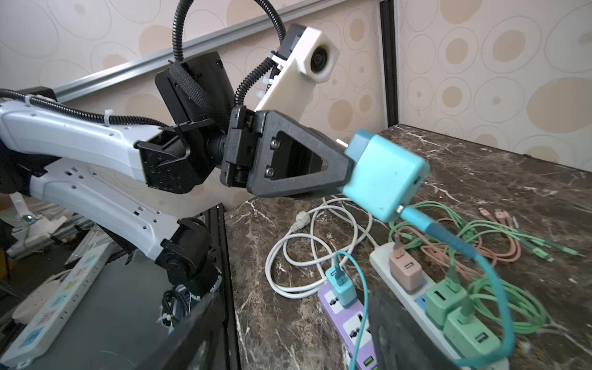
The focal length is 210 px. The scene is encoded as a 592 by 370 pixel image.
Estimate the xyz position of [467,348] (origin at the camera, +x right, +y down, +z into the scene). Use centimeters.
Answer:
(17.7, 16.0, 21.4)

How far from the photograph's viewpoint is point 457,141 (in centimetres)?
59.1

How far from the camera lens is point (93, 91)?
482 mm

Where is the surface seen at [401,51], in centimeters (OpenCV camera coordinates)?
(35.5, -41.5, 69.6)

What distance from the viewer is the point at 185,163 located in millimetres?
236

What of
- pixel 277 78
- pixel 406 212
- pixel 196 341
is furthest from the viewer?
pixel 277 78

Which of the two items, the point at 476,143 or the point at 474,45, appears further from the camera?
the point at 476,143

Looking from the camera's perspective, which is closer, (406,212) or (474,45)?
(406,212)

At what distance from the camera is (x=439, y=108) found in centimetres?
65.6

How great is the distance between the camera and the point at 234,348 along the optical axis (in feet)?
1.121

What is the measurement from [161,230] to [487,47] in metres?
0.795

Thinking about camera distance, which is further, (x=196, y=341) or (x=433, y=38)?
(x=433, y=38)

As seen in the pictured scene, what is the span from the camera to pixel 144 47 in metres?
0.501

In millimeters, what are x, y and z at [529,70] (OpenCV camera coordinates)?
(500, -225, 442)

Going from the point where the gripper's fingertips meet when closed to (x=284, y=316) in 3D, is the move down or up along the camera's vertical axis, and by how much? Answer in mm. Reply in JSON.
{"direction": "down", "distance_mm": 165}

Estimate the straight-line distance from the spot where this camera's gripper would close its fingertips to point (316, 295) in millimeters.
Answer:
311

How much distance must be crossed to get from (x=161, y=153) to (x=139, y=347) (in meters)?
0.383

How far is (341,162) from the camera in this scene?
133 millimetres

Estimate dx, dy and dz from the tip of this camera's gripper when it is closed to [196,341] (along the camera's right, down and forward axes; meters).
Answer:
(-0.033, 0.001, -0.023)

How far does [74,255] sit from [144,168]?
846mm

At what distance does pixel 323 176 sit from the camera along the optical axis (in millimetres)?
139

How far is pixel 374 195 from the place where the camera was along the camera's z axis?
0.123m

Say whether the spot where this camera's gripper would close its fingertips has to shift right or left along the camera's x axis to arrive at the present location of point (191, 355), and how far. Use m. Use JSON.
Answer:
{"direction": "left", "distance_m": 0.033}

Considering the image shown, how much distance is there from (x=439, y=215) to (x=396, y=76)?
541mm

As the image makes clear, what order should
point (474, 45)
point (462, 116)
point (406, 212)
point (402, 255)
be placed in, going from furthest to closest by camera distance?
point (462, 116), point (474, 45), point (402, 255), point (406, 212)

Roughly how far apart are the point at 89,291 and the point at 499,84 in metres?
1.164

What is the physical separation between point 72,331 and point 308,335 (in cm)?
55.7
